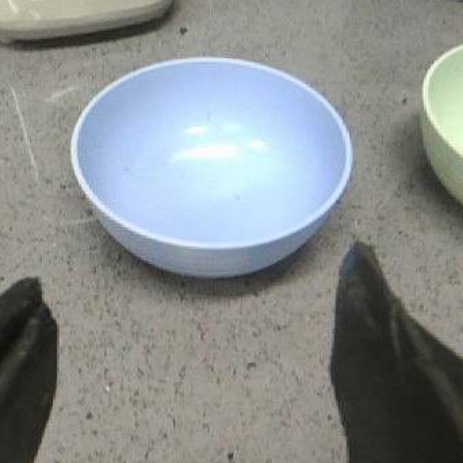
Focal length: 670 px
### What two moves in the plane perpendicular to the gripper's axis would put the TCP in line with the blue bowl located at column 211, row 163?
0.6 centimetres to the right and 4.7 centimetres down

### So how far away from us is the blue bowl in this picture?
about 37.1 centimetres

